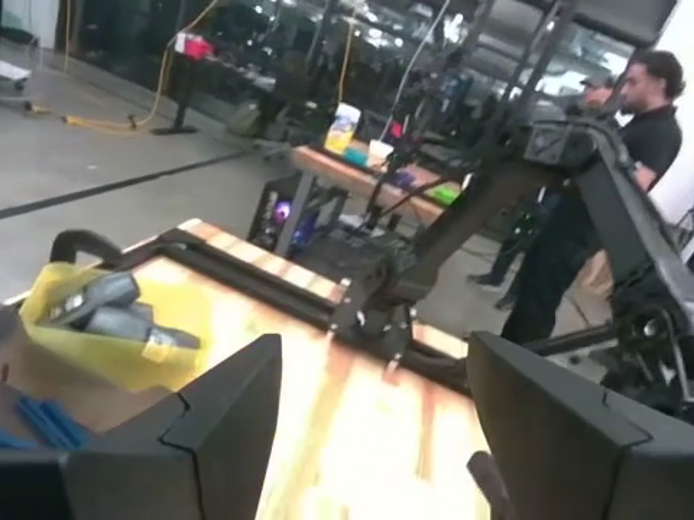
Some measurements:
Checking: how far is point (373, 36) from my camera right now? Give it in meters. 4.17 m
Is point (412, 35) further away from the camera than point (373, 448)? (Y/N) Y
Let me know the depth of point (362, 240). Give it in meters. 2.95 m
Compare the depth of point (211, 135) and point (103, 139); which is closer to the camera? point (103, 139)
Depth of point (379, 441) from the viewer? Give it in meters. 0.57 m
Please compute the straight-line distance between point (103, 139) and point (373, 36). Give it in meters. 2.45 m
